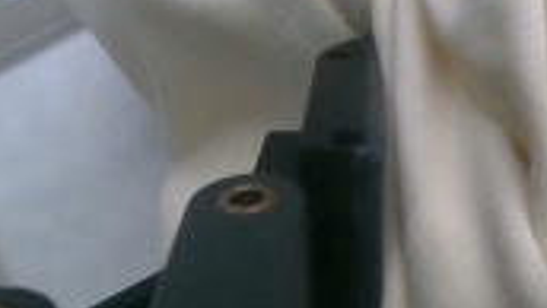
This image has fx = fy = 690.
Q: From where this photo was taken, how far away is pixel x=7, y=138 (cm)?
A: roughly 24.7 cm
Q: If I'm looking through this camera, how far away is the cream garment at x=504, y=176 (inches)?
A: roughly 3.3 in
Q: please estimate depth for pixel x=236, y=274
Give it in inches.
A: roughly 2.7 in
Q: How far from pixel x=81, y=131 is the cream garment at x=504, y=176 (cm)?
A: roughly 18.6 cm
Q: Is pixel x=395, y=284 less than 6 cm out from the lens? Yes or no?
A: no
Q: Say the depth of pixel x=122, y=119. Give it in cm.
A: roughly 24.7 cm
